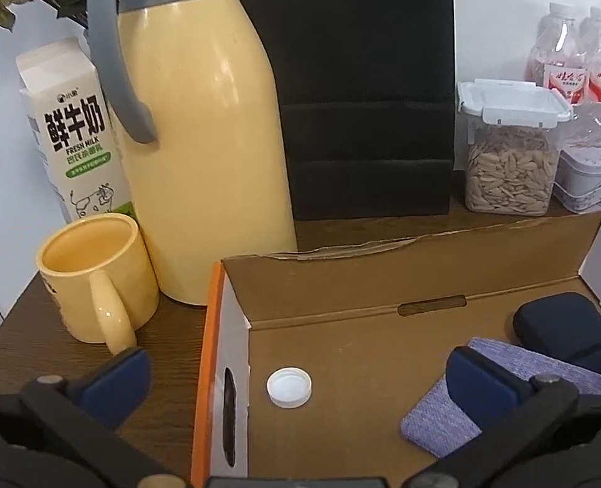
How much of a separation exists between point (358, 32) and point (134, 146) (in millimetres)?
234

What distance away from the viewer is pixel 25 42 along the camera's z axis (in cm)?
51.9

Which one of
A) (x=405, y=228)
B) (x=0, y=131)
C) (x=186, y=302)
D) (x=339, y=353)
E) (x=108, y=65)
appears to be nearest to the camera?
(x=108, y=65)

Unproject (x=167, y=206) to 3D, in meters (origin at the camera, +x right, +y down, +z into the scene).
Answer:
(-0.103, -0.029, 0.351)

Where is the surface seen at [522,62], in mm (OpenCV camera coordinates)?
(280, -227, 508)

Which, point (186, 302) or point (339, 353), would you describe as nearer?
point (339, 353)

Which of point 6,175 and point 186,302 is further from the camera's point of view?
point 6,175

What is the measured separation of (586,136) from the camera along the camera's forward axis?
0.490 meters

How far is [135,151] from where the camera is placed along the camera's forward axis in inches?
12.94

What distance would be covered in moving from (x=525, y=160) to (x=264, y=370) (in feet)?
1.083

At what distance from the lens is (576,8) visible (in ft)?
1.488

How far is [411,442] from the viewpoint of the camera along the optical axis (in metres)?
0.268

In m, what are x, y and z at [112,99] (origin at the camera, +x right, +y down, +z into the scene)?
(-0.121, -0.093, 0.273)

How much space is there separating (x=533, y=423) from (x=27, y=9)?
0.683 meters

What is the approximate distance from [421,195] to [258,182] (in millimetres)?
202

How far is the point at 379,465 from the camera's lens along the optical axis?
258 mm

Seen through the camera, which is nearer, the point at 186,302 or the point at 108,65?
the point at 108,65

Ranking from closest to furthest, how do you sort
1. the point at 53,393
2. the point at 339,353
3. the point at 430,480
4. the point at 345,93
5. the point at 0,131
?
the point at 430,480 < the point at 53,393 < the point at 339,353 < the point at 345,93 < the point at 0,131

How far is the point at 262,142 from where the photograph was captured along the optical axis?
1.186 ft

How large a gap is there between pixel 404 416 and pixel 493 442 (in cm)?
22.3

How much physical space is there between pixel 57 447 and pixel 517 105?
18.39 inches

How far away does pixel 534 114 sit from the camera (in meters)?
0.399

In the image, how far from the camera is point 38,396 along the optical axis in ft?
0.270
